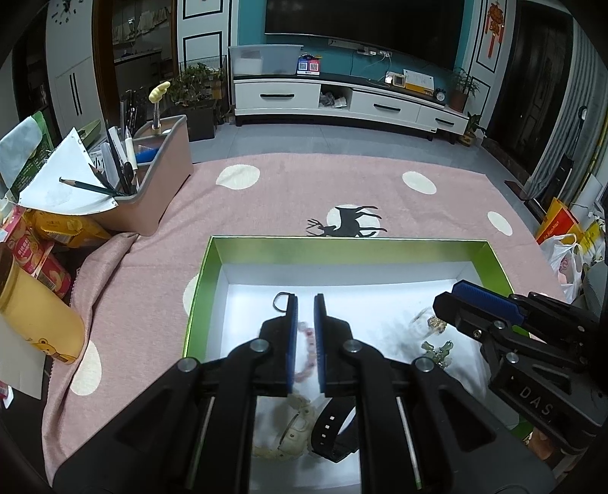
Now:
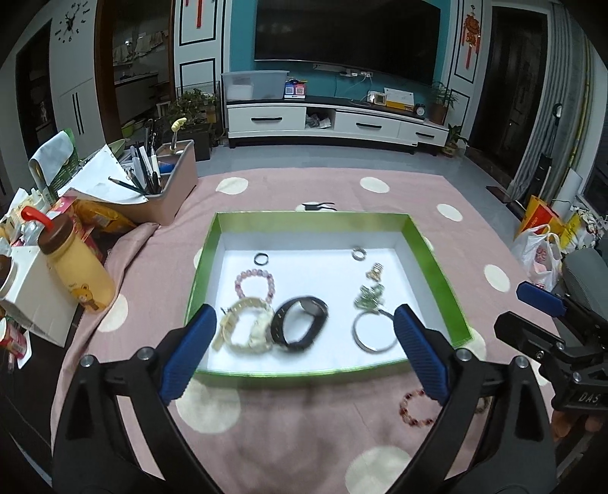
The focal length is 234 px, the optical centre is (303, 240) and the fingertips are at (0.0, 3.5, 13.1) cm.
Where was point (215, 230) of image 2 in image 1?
[212, 261]
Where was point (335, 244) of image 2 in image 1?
[389, 277]
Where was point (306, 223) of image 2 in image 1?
[347, 251]
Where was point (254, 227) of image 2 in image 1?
[270, 257]
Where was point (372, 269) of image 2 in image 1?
[436, 314]
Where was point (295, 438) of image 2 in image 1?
out of view
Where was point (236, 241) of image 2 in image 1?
[244, 275]
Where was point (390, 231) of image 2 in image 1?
[459, 261]
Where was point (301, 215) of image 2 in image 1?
[342, 242]
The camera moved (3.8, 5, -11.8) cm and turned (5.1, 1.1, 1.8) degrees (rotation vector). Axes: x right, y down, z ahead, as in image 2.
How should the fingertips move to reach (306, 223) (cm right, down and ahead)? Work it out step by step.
Match in image 1: (347, 251)
Lens distortion: small
With the camera's turn undone = (347, 251) rotated by (-5.1, -1.1, -1.8) degrees = (343, 271)
Parallax in y = 271 - 223 = 48 px
Pixels from centre = 271 - 240 = 31 px
Depth = (focal length * move down - pixels from centre * move ahead) / parallax = (234 * 5 - 31 * (-11.8)) / 48 = (1170 - (-365.8)) / 48 = 1535.8 / 48 = 32.0 cm
Right of the camera = (x - centre x) * depth / focal length = (306 - 303) * 32.0 / 234 = 0.4 cm
Down from the camera = (y - centre y) * depth / focal length = (223 - 240) * 32.0 / 234 = -2.3 cm
From the fingertips = (right, down, depth) - fingertips = (0.4, -2.3, 32.0) - (0.0, 3.5, 13.1) = (0.4, -5.8, 18.9) cm
If I closed now, would that point be between the fingertips? no
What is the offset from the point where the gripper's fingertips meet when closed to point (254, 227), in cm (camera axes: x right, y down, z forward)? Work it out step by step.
Match in image 1: (270, 257)
Lens distortion: small
With the camera's turn undone = (270, 257) rotated by (-5.1, -1.1, -1.8) degrees = (266, 279)
Parallax in y = 279 - 227 = 52 px
Pixels from centre = 279 - 240 = 39 px
Depth = (focal length * move down - pixels from centre * move ahead) / parallax = (234 * 5 - 39 * (-11.8)) / 52 = (1170 - (-460.2)) / 52 = 1630.2 / 52 = 31.4 cm
Right of the camera ~ -6.8 cm
Down from the camera ~ -1.8 cm
From the fingertips = (right, down, depth) - fingertips = (-6.8, -1.8, 31.4) - (0.0, 3.5, 13.1) = (-6.8, -5.3, 18.3) cm
If I closed now, would that point be between the fingertips? no
